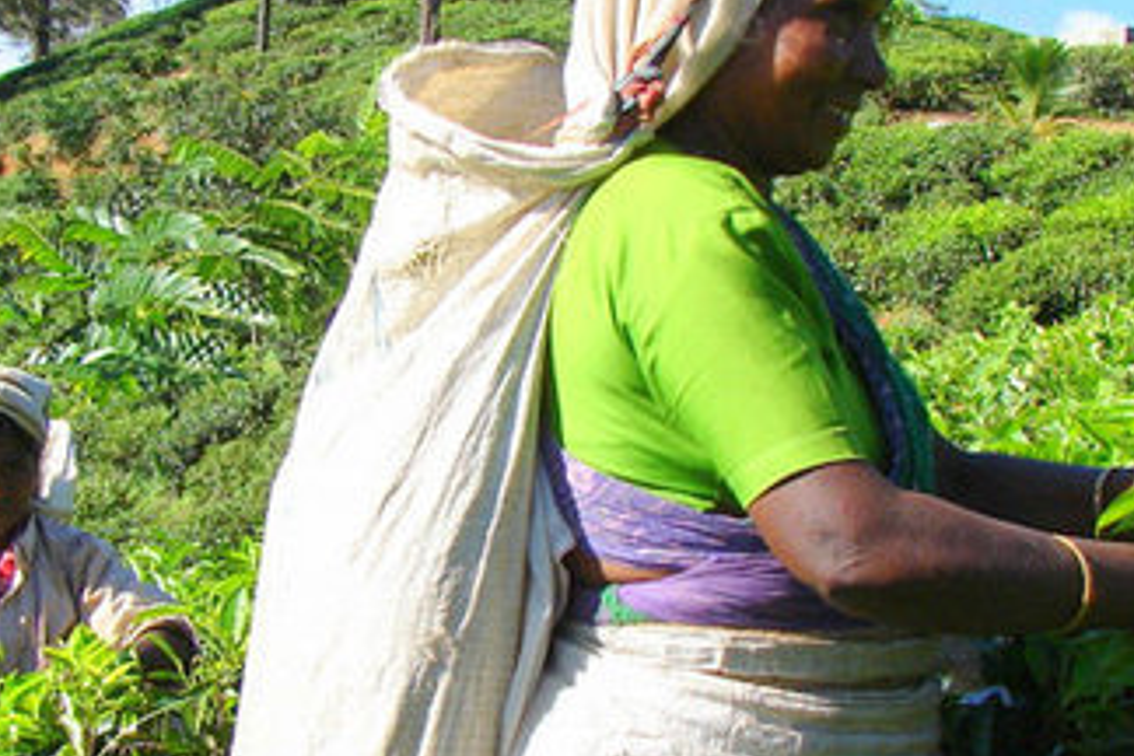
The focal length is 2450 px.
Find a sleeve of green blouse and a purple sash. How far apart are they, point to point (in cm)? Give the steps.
Sleeve of green blouse: pixel (743, 351), depth ≈ 170.5 cm
Purple sash: pixel (733, 544), depth ≈ 177.8 cm
Gap in the image plane ≈ 13.7 cm
Depth gap = 177.8 − 170.5 = 7.3 cm
Straight-line distance = √(gap in the image plane² + depth gap²) = √(13.7² + 7.3²) = 15.5 cm
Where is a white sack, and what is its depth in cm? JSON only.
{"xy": [404, 537], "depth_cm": 184.9}
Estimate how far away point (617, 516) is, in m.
1.823
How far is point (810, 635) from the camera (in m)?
1.778
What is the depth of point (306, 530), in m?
1.915
